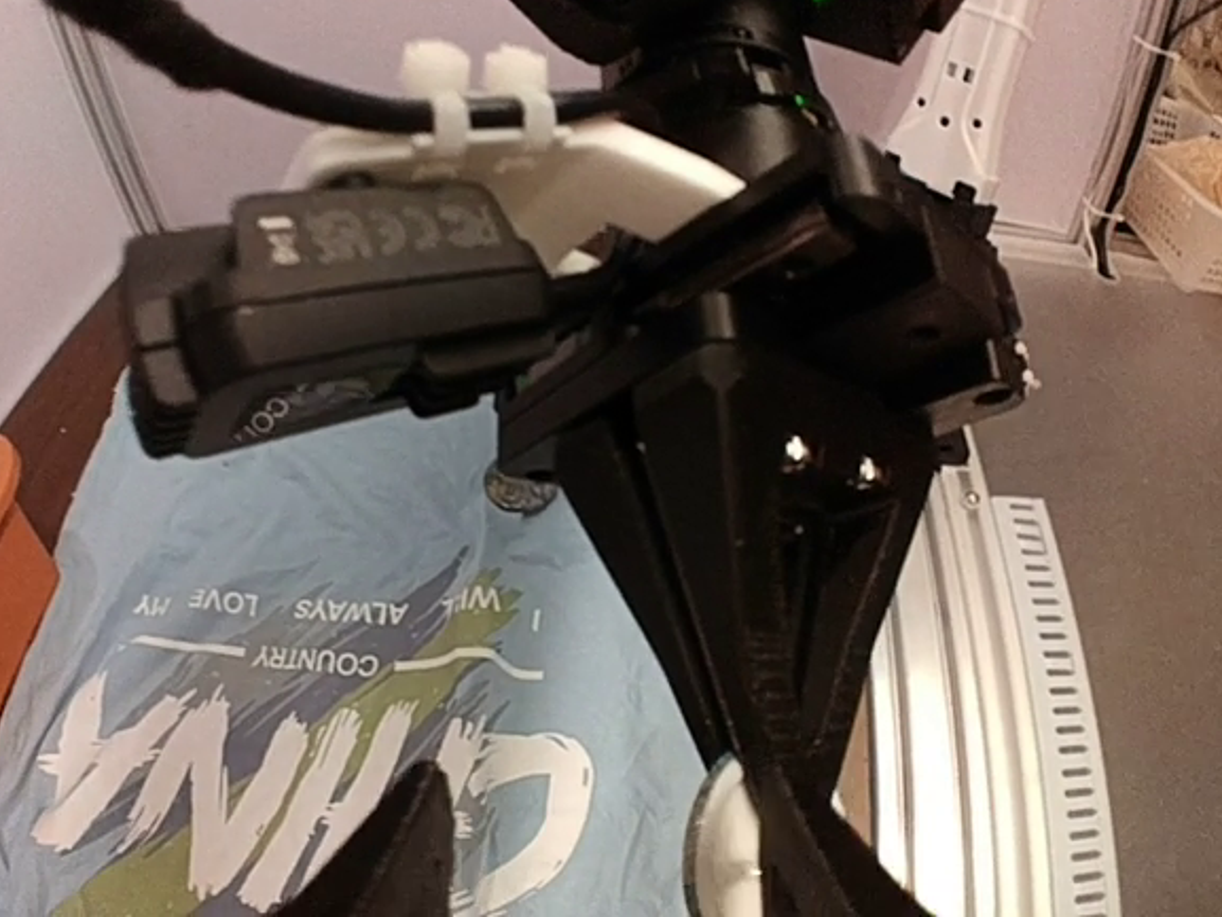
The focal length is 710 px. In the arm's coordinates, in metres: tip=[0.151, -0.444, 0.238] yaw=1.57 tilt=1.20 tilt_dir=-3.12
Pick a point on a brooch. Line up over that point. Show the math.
Brooch: at (719, 854)
Spot straight below the gripper: below the picture
Error right in the picture ≈ 0.018 m
Error up in the picture ≈ -0.006 m (measured parallel to the ground, though from here the point appears above the landing spot)
Picture right, in the arm's axes = (cos(yaw), sin(yaw)) = (cos(1.57), sin(1.57)) = (0.001, 1.000)
Picture up, in the arm's axes = (-sin(yaw), cos(yaw)) = (-1.000, 0.001)
Move = error right · picture right + error up · picture up = 0.018 · (0.001, 1.000) + (-0.006) · (-1.000, 0.001) = (0.006, 0.018) m
Target = tip + move = (0.151, -0.444) + (0.006, 0.018) = (0.157, -0.426) m
Length of the move = √(0.006² + 0.018²) = 0.019 m
Lined up before moving (within 0.02 m)? 0.019 < 0.02, so yes
